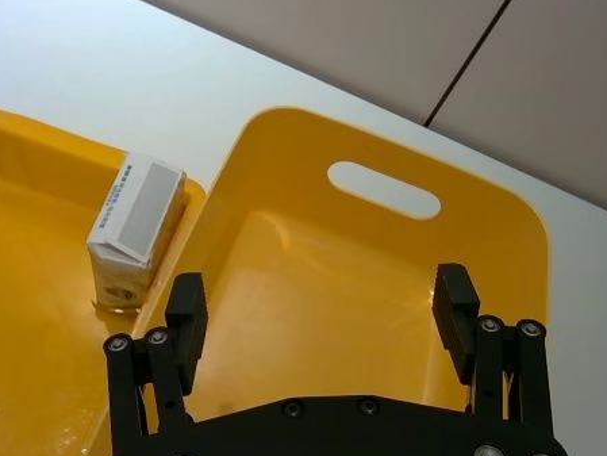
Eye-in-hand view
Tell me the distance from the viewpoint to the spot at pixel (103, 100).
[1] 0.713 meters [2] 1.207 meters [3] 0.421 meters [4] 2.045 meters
3
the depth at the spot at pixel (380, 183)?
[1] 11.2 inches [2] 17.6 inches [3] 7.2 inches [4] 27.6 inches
2
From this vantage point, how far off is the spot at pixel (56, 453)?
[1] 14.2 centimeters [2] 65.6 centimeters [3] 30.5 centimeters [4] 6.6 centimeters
3
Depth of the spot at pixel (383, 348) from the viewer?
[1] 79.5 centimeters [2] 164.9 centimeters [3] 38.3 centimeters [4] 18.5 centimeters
3
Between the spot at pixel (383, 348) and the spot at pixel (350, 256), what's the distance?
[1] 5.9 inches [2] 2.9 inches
2
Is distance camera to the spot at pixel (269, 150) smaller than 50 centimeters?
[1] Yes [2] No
1
